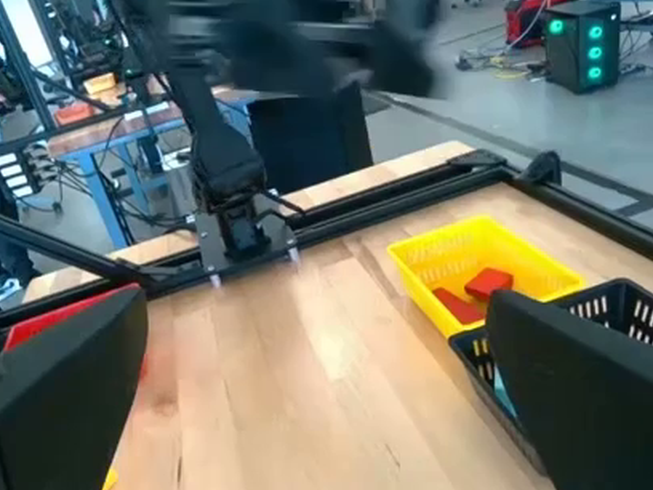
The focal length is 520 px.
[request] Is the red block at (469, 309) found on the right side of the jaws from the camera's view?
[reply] Yep.
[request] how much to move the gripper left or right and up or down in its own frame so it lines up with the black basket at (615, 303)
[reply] 0.264 m right; 0.144 m down.
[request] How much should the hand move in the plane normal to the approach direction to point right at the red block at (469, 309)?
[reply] 0.176 m right; 0.185 m down.
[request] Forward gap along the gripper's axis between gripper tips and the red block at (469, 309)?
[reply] 0.328 m.
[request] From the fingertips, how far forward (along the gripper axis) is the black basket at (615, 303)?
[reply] 0.265 m.
